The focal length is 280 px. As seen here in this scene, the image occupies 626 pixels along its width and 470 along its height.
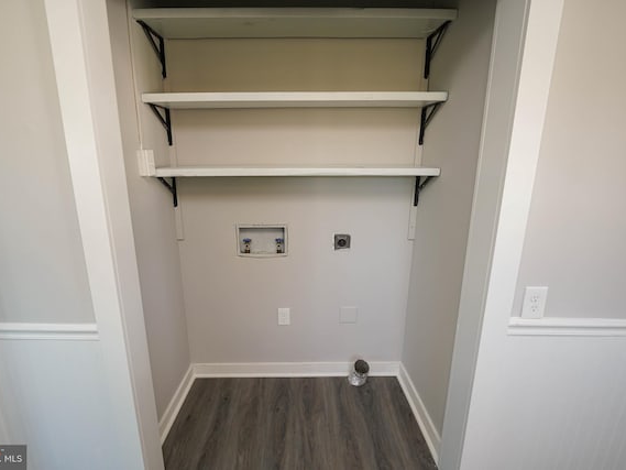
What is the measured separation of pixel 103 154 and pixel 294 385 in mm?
1688

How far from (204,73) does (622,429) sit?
96.4 inches

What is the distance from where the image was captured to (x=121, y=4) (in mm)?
1132

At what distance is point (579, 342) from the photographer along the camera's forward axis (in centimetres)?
106

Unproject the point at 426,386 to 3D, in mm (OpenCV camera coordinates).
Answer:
(621, 839, 1593)

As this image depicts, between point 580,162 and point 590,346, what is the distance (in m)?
0.67

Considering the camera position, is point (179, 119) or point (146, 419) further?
point (179, 119)

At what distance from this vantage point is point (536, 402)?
1124 mm

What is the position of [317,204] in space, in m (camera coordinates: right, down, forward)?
(0.02, -0.18, 1.70)

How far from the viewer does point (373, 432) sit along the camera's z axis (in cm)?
158

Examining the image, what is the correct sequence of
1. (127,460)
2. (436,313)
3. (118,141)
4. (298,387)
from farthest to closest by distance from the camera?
(298,387) → (436,313) → (127,460) → (118,141)

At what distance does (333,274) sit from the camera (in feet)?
5.94

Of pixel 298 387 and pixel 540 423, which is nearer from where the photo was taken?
pixel 540 423

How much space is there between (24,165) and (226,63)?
1.03 meters

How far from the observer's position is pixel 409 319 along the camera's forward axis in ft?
6.03

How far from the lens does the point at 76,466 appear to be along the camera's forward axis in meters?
1.14

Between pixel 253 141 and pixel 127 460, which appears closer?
pixel 127 460

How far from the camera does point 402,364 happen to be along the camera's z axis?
195 centimetres

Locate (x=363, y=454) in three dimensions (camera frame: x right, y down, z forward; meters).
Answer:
(0.25, 1.12, 1.46)

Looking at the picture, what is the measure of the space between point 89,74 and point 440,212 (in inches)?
58.2

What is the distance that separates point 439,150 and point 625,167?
2.15 ft

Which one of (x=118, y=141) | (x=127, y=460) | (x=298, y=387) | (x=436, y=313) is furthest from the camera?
(x=298, y=387)

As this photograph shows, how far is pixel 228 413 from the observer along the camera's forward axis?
1.65 meters
